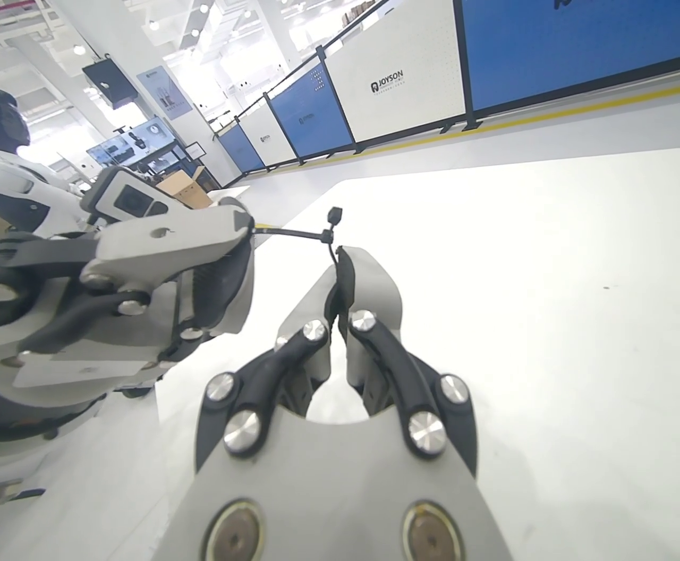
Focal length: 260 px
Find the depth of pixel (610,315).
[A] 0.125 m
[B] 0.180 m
B
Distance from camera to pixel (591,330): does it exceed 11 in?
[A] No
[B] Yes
A
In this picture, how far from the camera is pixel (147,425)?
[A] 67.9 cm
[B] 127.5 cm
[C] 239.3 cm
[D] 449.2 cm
B
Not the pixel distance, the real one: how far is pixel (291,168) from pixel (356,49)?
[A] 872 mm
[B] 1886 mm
B
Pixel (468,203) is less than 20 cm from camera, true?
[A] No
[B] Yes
A
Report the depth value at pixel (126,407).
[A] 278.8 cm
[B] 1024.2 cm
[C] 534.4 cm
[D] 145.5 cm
D
